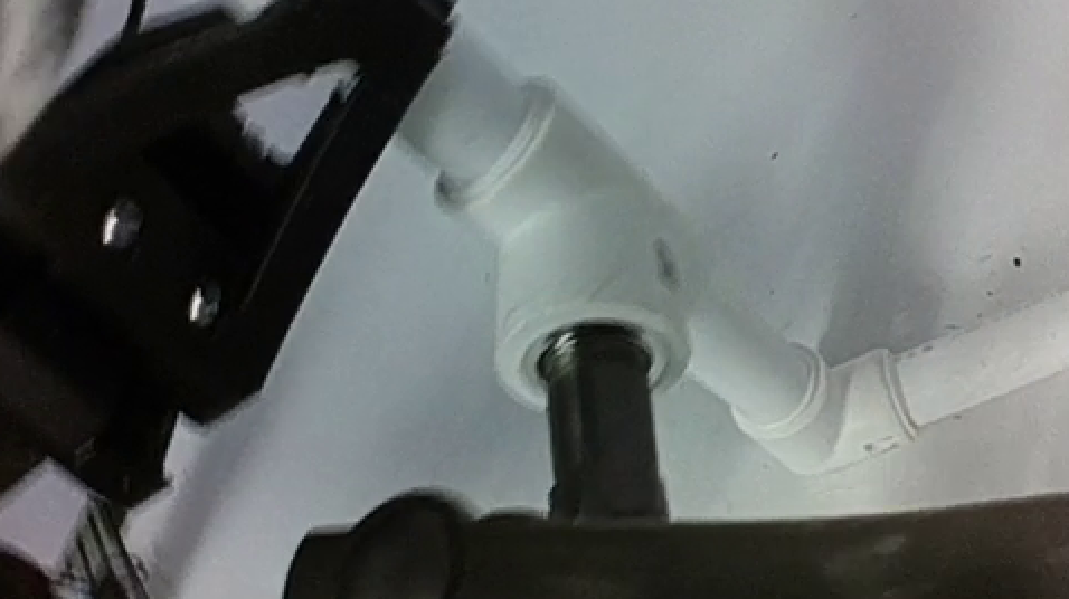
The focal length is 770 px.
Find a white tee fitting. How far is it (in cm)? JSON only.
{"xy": [596, 249], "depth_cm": 14.5}
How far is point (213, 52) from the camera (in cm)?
11.0
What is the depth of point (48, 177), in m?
0.100
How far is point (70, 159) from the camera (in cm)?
10.2
